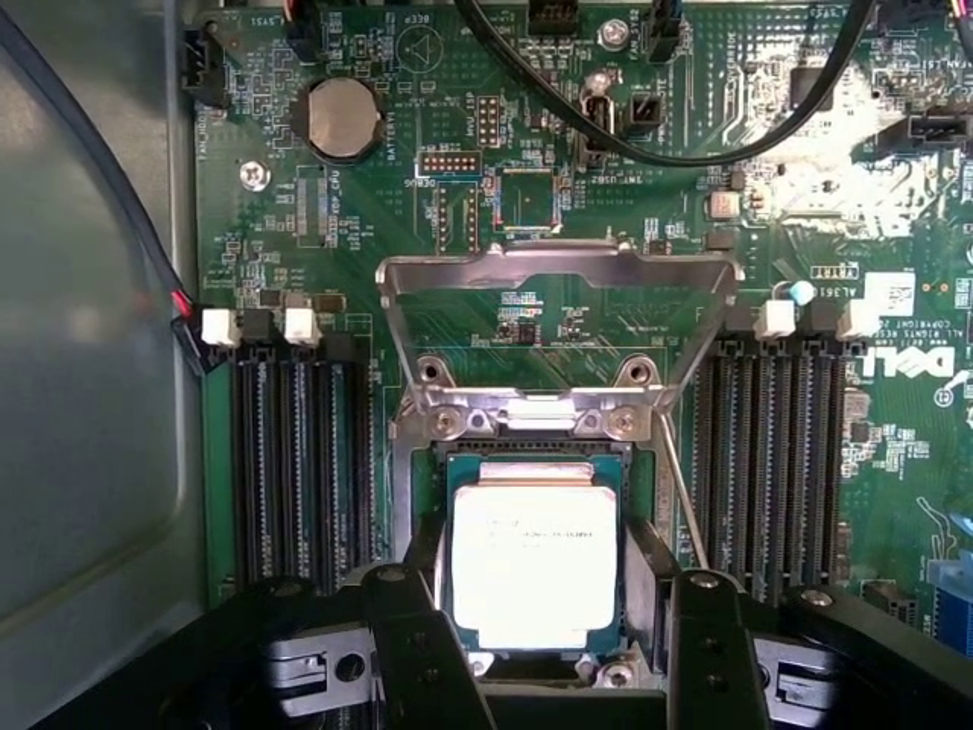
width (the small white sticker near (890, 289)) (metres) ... 0.013
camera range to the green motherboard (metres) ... 0.159
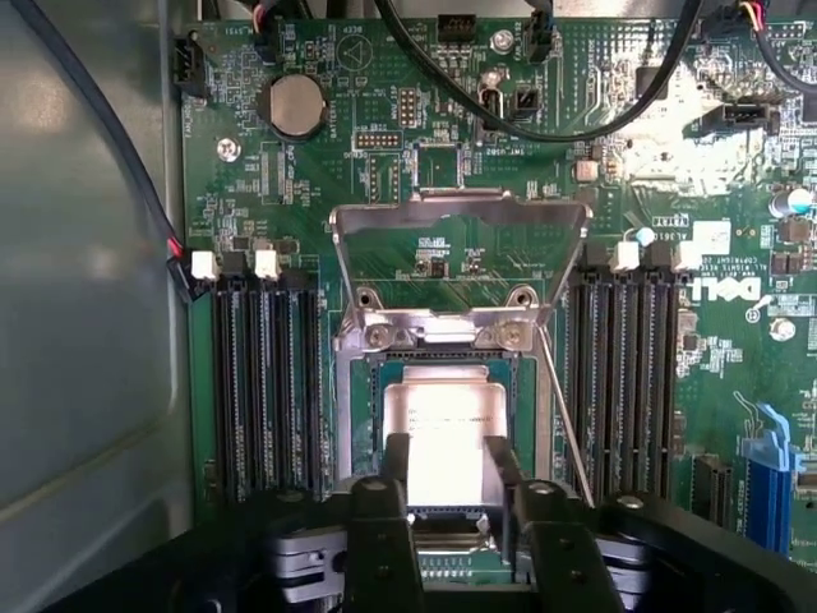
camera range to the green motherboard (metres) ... 0.175
